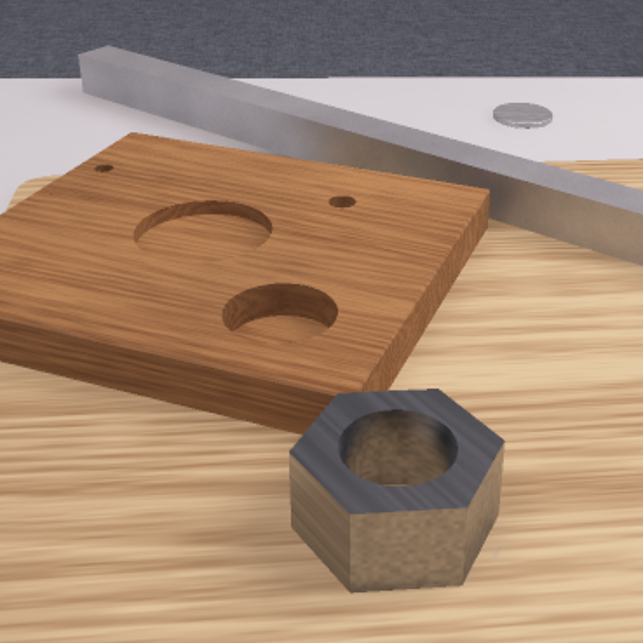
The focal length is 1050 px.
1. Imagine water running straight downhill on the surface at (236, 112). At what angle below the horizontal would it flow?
90 degrees
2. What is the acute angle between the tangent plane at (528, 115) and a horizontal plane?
2 degrees
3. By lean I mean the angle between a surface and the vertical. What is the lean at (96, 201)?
90 degrees
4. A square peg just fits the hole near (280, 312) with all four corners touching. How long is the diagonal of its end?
1 in
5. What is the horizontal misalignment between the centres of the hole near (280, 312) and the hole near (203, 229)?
2 in
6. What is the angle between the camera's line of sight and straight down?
58 degrees
